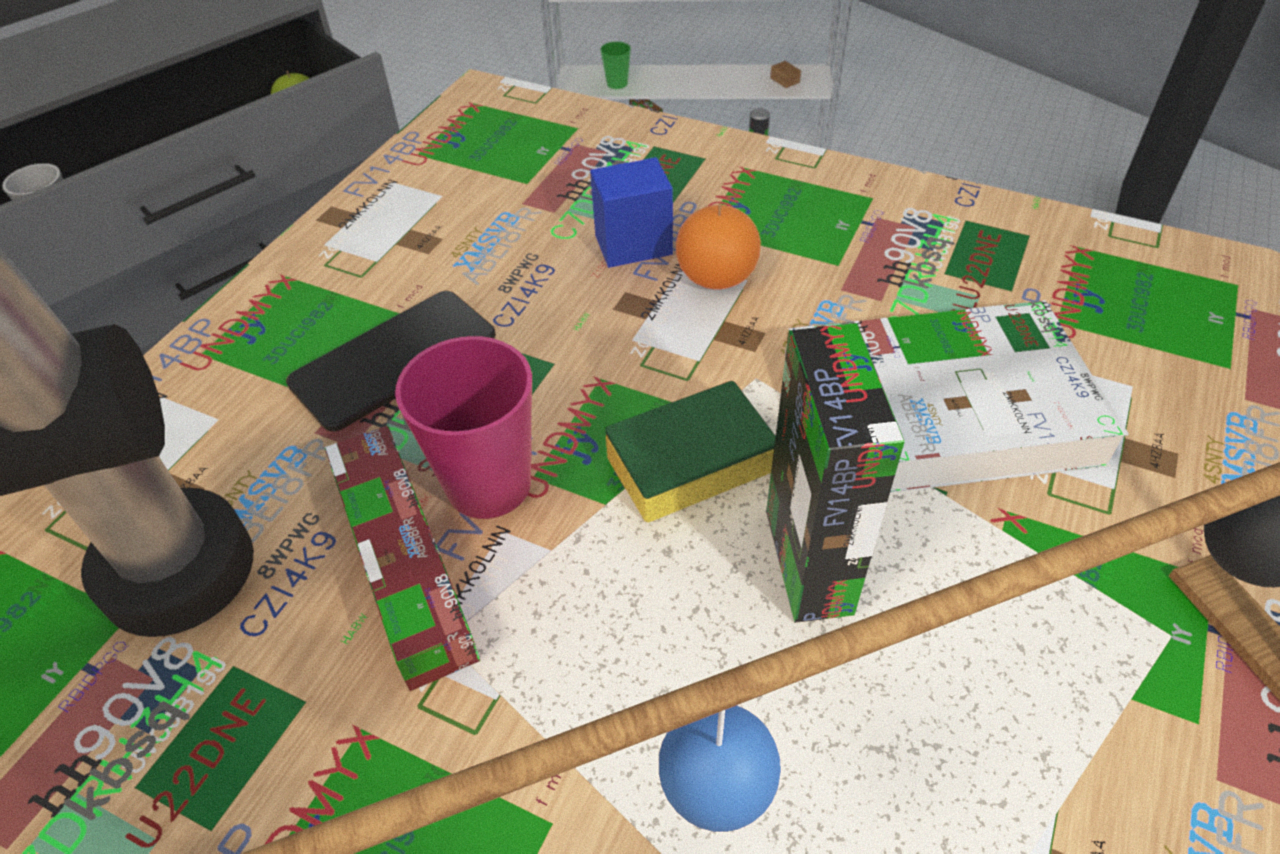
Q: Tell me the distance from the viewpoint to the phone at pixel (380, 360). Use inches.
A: about 29.0 inches
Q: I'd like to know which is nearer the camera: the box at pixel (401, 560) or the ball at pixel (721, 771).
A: the ball
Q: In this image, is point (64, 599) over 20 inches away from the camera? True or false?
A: true
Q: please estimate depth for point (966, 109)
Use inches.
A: about 106.0 inches
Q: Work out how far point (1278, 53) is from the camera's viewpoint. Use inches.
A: about 91.1 inches
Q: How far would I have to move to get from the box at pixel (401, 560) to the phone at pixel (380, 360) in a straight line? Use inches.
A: about 8.5 inches
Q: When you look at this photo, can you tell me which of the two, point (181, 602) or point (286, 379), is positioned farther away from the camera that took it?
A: point (286, 379)
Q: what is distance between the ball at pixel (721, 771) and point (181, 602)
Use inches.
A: about 16.4 inches
